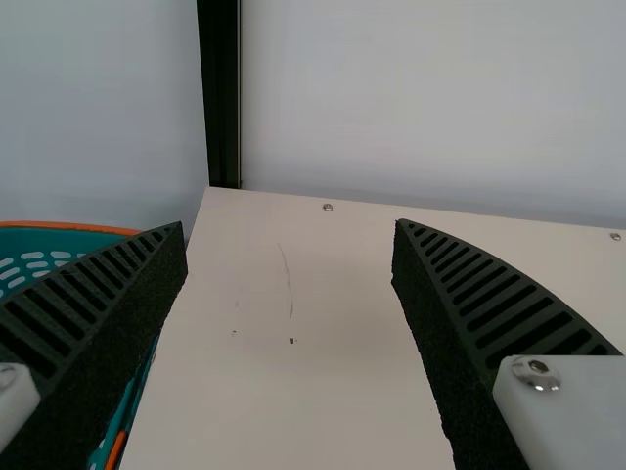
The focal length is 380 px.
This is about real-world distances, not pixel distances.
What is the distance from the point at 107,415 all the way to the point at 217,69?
412 mm

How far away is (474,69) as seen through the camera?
18.71 inches

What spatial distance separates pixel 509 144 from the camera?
0.547 metres

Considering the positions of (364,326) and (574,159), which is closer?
(364,326)

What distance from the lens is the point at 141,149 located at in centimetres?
56.0

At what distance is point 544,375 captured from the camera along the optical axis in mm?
67

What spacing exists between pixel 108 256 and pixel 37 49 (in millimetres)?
510

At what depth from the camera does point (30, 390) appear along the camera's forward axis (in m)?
0.067

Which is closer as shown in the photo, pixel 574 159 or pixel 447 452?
pixel 447 452

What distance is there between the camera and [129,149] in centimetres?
56.1

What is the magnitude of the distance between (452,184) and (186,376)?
464 millimetres

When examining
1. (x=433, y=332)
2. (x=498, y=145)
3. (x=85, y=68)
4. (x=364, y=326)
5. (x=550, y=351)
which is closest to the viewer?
(x=550, y=351)

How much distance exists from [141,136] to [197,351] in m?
0.330

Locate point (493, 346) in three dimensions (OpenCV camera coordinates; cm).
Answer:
(3.8, 2.5, 8.0)

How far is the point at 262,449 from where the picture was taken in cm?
32.6

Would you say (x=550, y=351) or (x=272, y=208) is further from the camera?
(x=272, y=208)

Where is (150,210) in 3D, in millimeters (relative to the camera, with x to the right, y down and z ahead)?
(-276, -32, 644)

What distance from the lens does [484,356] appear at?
0.078 meters

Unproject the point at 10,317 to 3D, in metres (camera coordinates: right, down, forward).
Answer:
(-0.064, 0.019, 0.080)

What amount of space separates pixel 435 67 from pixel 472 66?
0.046m

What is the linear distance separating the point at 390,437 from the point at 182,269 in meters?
0.301

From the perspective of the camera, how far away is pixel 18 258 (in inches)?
22.00

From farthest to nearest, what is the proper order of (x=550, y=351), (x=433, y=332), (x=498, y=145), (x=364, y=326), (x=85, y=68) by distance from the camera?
(x=498, y=145), (x=85, y=68), (x=364, y=326), (x=433, y=332), (x=550, y=351)
